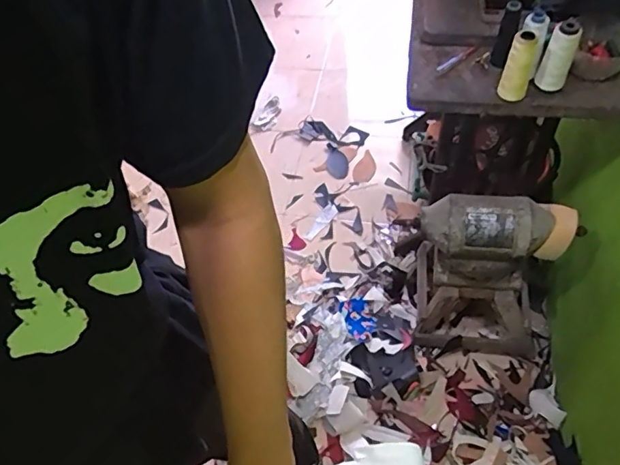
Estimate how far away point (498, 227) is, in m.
0.992
